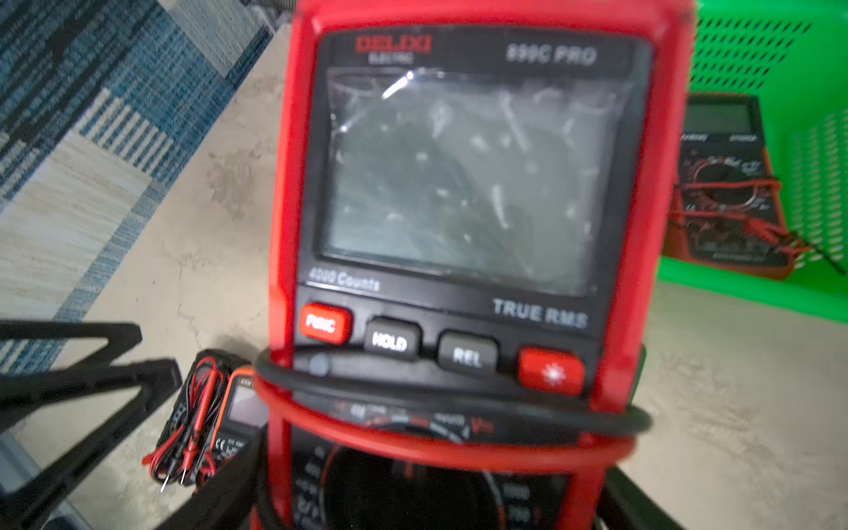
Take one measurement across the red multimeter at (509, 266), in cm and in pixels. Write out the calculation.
True size ≈ 8.2 cm
Opposite edges: (272, 241), (653, 282)
Size in pixels = √((653 − 272)² + (282 − 241)²) = 383 px
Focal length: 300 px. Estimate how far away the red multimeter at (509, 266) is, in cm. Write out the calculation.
Distance from the camera = focal length × true size ÷ size in pixels = 300 × 8.2 ÷ 383 = 6.4 cm
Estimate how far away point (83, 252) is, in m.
0.458
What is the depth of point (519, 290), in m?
0.064
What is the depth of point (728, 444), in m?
0.252
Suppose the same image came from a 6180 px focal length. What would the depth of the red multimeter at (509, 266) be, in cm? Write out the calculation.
Distance from the camera = focal length × true size ÷ size in pixels = 6180 × 8.2 ÷ 383 = 132.3 cm
